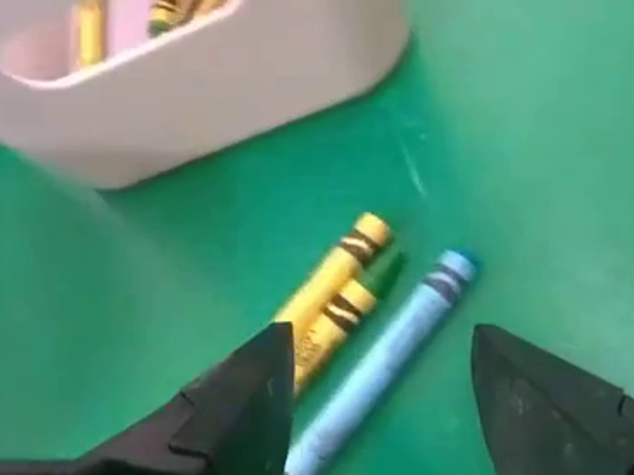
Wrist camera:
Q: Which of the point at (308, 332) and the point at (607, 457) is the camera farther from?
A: the point at (308, 332)
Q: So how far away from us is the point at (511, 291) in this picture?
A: about 5.1 inches
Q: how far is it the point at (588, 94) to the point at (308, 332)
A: about 3.7 inches
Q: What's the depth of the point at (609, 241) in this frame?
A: about 5.0 inches
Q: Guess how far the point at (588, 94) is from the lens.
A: about 5.6 inches
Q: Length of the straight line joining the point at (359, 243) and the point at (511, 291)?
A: about 1.5 inches
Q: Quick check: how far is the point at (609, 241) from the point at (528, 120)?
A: about 1.5 inches
